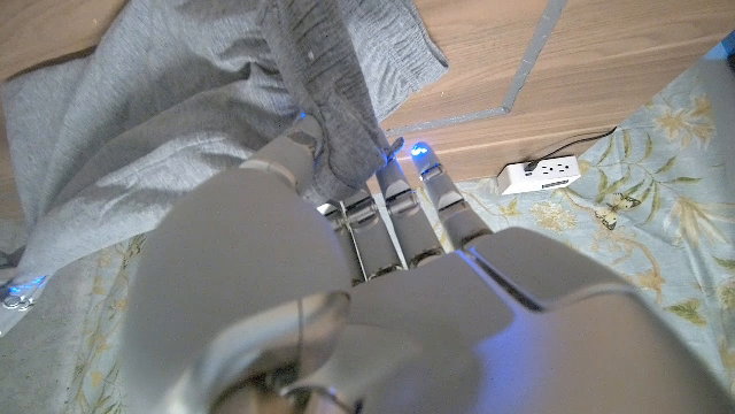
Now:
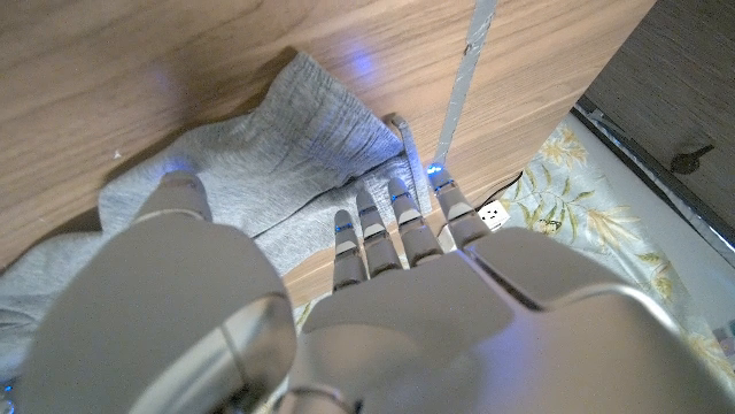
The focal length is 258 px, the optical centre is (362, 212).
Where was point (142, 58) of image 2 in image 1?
out of view
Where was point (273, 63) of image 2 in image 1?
out of view
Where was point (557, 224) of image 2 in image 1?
[635, 202]
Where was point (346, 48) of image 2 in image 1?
out of view
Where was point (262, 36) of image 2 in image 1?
out of view
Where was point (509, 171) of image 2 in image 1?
[598, 123]
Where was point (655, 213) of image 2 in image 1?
out of view
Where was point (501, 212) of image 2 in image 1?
[573, 169]
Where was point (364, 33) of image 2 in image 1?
out of view
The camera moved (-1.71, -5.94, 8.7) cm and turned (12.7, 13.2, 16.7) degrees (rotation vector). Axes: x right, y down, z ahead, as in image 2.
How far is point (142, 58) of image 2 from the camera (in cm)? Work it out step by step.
In image 1: out of view, so can't triangulate
Depth: about 11.8 cm
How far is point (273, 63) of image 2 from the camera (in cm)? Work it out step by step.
In image 1: out of view, so can't triangulate
Depth: about 14.4 cm
